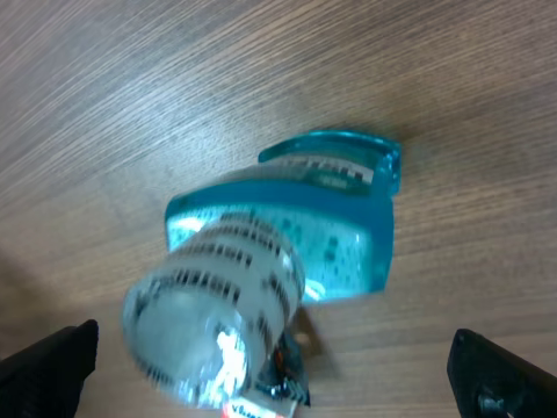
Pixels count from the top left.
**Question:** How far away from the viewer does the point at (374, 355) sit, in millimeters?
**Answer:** 263 mm

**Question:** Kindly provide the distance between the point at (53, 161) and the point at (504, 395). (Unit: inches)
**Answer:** 12.9 in

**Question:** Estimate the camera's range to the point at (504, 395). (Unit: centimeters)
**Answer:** 7.5 cm

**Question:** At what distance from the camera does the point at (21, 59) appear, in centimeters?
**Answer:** 27.9 cm

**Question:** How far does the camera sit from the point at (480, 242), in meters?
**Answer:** 0.218 m

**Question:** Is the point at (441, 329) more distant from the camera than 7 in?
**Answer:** yes

